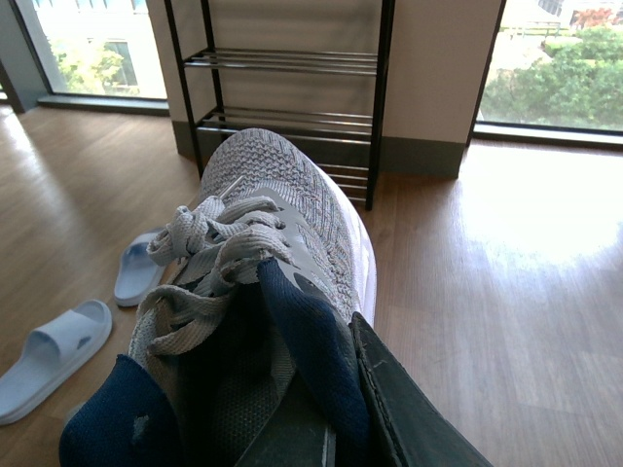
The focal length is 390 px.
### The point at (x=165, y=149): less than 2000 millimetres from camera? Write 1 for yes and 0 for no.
1

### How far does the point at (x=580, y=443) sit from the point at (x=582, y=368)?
14.5 centimetres

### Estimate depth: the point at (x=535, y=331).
72.8 centimetres

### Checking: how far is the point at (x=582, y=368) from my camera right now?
66.3 centimetres

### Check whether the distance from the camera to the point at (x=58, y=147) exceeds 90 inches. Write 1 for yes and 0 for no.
0

